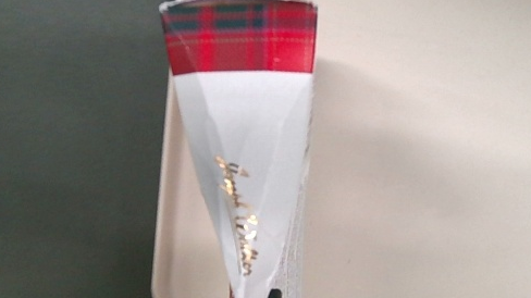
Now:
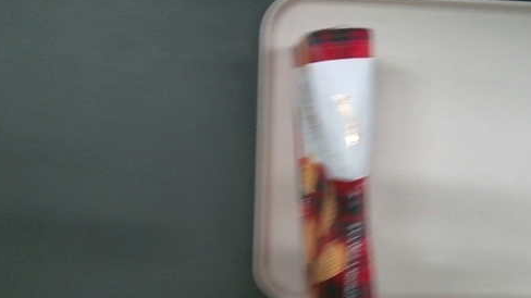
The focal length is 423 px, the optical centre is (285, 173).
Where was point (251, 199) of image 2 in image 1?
[150, 198]
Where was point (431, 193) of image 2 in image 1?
[386, 211]
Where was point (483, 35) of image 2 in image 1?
[482, 13]
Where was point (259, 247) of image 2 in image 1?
[157, 260]
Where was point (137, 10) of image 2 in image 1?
out of view
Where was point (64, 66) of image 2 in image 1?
out of view
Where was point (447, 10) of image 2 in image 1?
out of view
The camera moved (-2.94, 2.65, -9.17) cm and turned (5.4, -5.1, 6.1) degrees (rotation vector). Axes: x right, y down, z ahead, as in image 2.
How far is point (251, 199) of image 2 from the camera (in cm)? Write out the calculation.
Same point in image 1: (150, 198)
Lens distortion: small
Without the rotation = (150, 198) rotated by (-5.4, 5.1, -6.1) degrees = (195, 249)
Disparity in x = 195 - 251 = -56 px
Pixels from centre = 195 - 285 = -90 px
Depth = (focal length × move right - pixels from centre × move ahead) / disparity = (423 × (-2.94) - (-90) × (-9.17)) / (-56) = (-1243.62 - 825.3) / (-56) = -2068.92 / (-56) = 36.9 cm
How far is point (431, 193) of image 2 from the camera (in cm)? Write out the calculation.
Same point in image 1: (386, 211)
Lens distortion: small
Without the rotation = (386, 211) rotated by (-5.4, 5.1, -6.1) degrees = (434, 240)
Disparity in y = 240 - 193 = 47 px
Pixels from centre = 240 - 173 = 67 px
Depth = (focal length × move down - pixels from centre × move ahead) / disparity = (423 × 2.65 - 67 × (-9.17)) / 47 = (1120.95 - (-614.39)) / 47 = 1735.34 / 47 = 36.9 cm
